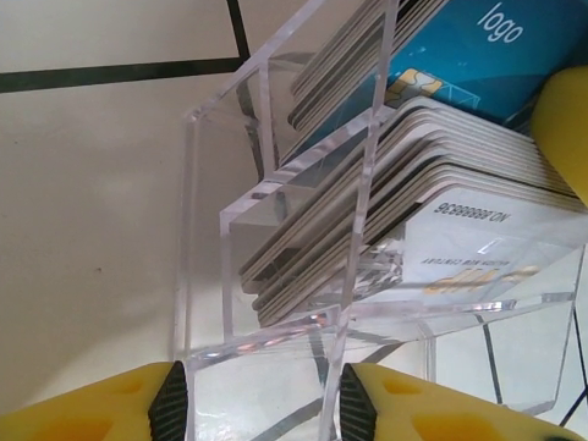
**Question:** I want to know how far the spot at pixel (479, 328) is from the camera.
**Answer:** 0.215 meters.

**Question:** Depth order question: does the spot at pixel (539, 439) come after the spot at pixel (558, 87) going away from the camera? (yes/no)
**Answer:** No.

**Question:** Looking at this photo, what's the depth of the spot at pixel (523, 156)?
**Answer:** 0.100 meters.

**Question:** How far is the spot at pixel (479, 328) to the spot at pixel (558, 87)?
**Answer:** 0.142 meters.

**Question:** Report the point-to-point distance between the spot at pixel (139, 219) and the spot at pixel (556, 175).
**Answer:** 0.093 meters.

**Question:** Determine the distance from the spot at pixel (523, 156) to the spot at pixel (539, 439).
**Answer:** 0.056 meters.

